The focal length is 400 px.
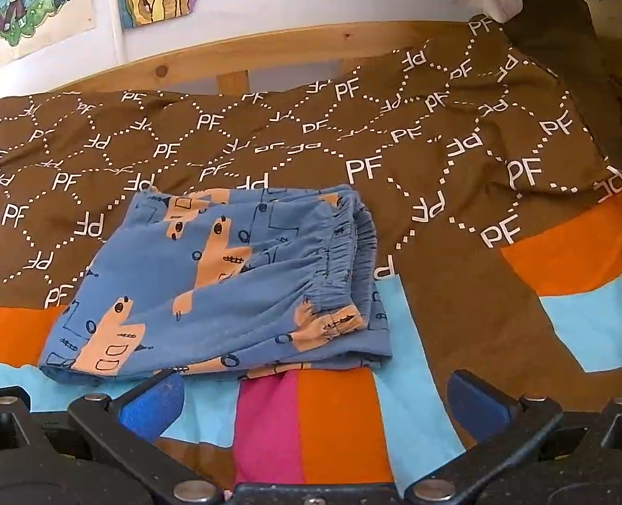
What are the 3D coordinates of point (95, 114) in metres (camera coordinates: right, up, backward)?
(-0.301, 0.197, -0.493)

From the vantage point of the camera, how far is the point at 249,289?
24.9cm

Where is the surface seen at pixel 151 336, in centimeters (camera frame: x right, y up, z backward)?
(-10.2, -5.3, -24.3)

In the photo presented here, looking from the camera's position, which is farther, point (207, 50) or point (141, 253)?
point (207, 50)

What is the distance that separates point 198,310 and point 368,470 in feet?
0.476

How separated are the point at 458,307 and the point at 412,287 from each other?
0.040m

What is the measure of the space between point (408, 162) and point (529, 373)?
224 millimetres

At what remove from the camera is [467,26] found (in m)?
0.414

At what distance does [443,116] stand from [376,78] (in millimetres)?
139

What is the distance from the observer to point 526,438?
0.218ft

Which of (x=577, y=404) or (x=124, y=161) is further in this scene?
(x=124, y=161)

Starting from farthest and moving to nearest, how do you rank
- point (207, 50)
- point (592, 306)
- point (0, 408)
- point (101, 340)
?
point (207, 50) > point (101, 340) > point (592, 306) > point (0, 408)

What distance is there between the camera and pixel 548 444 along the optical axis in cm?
7.0

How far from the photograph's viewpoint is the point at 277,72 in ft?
1.882

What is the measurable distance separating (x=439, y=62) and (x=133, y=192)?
0.386 m

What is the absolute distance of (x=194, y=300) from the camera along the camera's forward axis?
25.7 centimetres

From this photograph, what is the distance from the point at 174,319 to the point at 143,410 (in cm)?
16.5

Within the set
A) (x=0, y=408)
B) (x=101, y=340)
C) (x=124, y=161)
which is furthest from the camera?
(x=124, y=161)

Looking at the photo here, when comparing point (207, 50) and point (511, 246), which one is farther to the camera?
point (207, 50)

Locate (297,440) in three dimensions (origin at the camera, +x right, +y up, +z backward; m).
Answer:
(-0.007, -0.090, -0.181)

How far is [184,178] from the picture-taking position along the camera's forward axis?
43.4 centimetres

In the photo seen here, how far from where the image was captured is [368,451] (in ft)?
0.555

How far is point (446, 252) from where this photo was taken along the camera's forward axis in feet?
0.956
